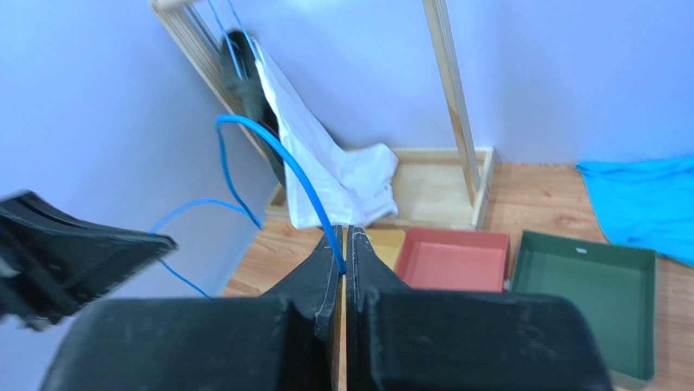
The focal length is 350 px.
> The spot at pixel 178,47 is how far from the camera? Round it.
31 in
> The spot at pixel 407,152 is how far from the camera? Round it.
36 in
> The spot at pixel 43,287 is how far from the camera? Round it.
10 in
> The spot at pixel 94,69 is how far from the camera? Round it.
26 in
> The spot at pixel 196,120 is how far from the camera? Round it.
33 in
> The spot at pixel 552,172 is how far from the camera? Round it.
29 in
